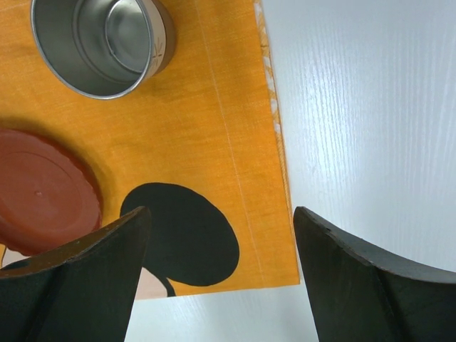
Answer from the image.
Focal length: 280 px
1. How far am I from the orange fabric at x=194, y=128, measured at the fingertips? A rough figure will do. Use a full sentence.
The orange fabric at x=194, y=128 lies roughly 0.15 metres from the fingertips.
